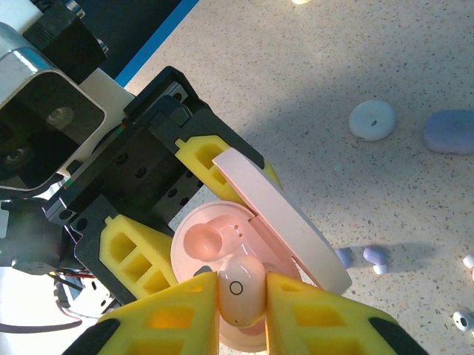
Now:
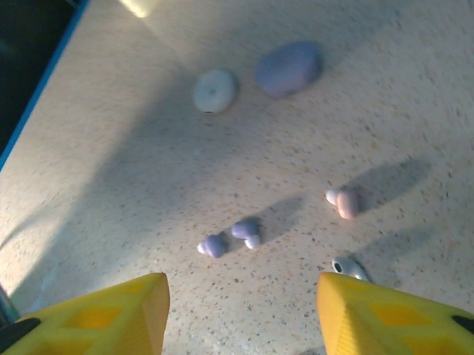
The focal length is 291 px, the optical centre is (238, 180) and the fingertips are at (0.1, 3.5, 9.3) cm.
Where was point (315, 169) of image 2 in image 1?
[456, 230]
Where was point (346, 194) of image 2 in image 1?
out of view
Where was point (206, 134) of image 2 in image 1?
[349, 154]
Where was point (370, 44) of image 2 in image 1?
out of view
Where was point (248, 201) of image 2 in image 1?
[380, 231]
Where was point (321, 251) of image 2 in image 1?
[443, 299]
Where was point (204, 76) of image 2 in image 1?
[367, 103]
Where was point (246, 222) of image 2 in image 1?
[379, 251]
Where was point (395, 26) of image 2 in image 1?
out of view
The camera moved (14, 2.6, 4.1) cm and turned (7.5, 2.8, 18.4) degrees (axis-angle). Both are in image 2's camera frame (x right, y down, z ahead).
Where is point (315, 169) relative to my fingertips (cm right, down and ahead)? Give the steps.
Match in image 1: (456, 230)
Lens distortion: small
Corrected for the turn = (456, 230) rotated by (-7.5, -2.8, -18.4) degrees = (448, 198)
Parallax in x = 448 - 315 = 133 px
Pixels from centre = 448 - 238 = 210 px
Depth = (focal length * move right - pixels from centre * move ahead) / parallax = (291 * 14 - 210 * 4.1) / 133 = (4074 - 861) / 133 = 3213 / 133 = 24.2 cm
Right of the camera = (x - centre x) * depth / focal length = (315 - 238) * 24.2 / 291 = 6.4 cm
Down from the camera = (y - centre y) * depth / focal length = (169 - 180) * 24.2 / 291 = -0.9 cm
From the fingertips = (right, down, depth) - fingertips = (6.4, -0.9, 24.2) - (0.1, 3.5, 9.3) = (6.3, -4.4, 14.9) cm
Is that point where the fingertips would close? no
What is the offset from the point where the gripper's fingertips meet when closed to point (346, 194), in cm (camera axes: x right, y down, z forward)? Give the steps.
Match in image 1: out of view, so can't triangulate
Depth by eye ≈ 20.7 cm
Right of the camera = (x - centre x) * depth / focal length = (346 - 238) * 20.7 / 291 = 7.7 cm
Down from the camera = (y - centre y) * depth / focal length = (194 - 180) * 20.7 / 291 = 1.0 cm
From the fingertips = (right, down, depth) - fingertips = (7.7, 1.0, 20.7) - (0.1, 3.5, 9.3) = (7.6, -2.5, 11.4) cm
Is that point where the fingertips would close? no
